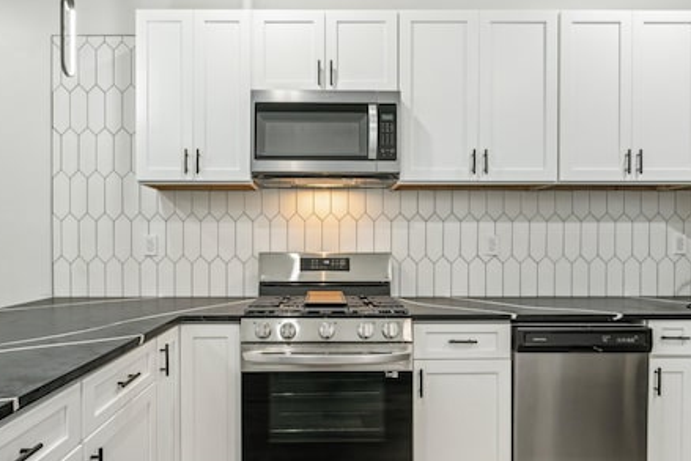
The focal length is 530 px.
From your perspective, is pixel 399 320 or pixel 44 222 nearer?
pixel 399 320

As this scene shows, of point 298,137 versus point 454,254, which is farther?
point 454,254

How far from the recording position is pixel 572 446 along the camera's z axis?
2380mm

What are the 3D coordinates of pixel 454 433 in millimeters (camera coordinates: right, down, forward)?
(498, 936, 2400)

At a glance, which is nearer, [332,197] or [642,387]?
[642,387]

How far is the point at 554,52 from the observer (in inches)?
108

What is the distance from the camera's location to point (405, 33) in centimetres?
269

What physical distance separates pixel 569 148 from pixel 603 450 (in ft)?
4.77

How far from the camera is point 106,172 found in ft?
9.76

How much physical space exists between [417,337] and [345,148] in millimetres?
963

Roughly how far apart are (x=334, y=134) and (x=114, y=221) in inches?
54.5

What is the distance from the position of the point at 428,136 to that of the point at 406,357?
112 centimetres

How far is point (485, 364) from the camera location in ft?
7.91

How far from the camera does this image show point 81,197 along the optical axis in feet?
9.70

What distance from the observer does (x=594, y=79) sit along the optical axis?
2.75 m

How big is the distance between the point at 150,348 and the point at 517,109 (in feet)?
6.79

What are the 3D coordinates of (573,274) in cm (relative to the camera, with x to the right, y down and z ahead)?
(131, 26, 306)

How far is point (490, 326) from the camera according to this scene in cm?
243

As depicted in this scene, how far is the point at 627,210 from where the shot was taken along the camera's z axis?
3.09 m

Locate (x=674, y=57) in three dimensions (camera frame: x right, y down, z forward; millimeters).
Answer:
(1654, -867, 2758)

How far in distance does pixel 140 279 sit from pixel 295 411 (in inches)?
50.2
